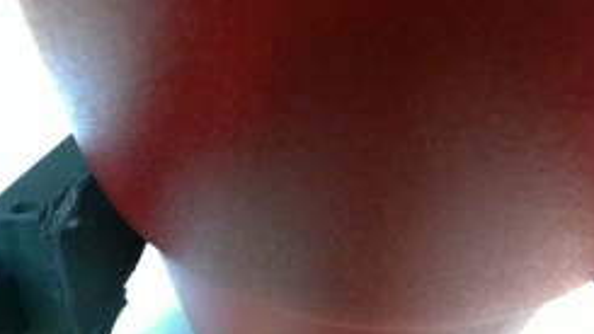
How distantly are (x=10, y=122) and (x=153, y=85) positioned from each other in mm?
211

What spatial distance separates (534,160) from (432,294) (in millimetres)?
17

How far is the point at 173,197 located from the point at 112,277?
0.045 metres

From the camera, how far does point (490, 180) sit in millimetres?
40

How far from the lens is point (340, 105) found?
0.117 ft

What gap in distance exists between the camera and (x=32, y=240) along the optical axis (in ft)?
0.233

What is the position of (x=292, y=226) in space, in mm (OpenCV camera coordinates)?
(0, 5, 45)

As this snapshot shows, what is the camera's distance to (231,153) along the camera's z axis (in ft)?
0.137

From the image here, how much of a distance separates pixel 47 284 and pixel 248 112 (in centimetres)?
5.2

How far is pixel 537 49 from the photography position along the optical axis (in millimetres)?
32

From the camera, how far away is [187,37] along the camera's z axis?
3.6cm

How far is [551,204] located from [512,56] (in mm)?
16

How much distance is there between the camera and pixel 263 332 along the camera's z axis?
0.068 m

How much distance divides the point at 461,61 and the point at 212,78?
0.017 metres

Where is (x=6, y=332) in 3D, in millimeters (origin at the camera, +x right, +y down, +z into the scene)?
(-39, 22, 73)

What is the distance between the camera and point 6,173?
0.202 m

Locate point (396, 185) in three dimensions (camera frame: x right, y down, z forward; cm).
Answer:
(0.8, 0.1, 4.0)

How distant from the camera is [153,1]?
0.035 metres
